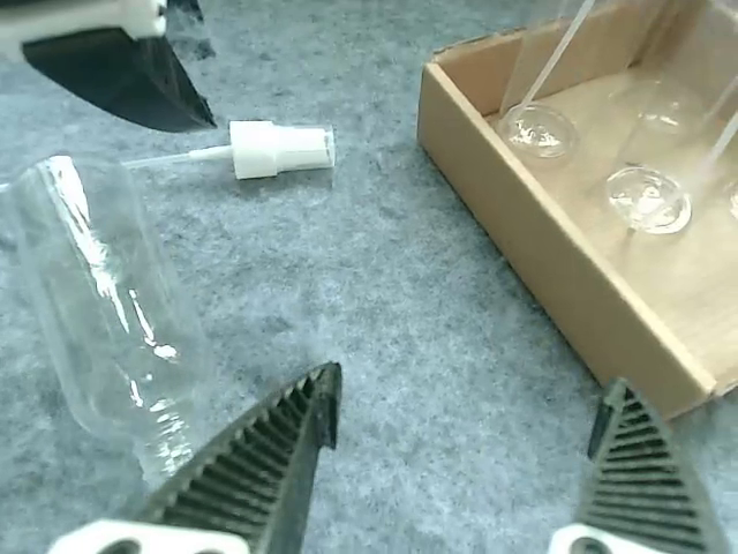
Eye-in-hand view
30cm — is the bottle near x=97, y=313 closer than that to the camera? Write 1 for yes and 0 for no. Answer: 1
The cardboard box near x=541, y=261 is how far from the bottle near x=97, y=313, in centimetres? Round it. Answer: approx. 16cm
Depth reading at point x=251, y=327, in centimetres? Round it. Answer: approx. 19cm
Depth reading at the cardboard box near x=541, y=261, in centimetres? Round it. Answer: approx. 19cm
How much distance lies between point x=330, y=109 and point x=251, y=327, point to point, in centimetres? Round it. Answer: approx. 12cm
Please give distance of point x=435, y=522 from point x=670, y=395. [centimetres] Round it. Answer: approx. 8cm
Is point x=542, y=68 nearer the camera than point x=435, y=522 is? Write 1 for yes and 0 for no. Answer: 0
